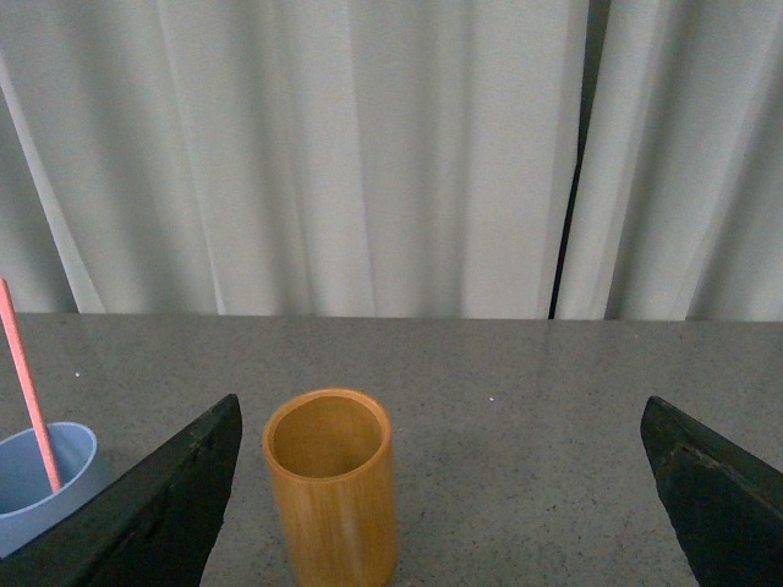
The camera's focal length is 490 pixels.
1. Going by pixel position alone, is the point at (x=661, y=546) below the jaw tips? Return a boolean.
True
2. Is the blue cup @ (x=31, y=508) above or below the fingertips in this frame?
Below
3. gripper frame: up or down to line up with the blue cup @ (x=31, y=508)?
Down
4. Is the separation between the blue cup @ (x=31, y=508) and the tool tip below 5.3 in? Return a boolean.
False
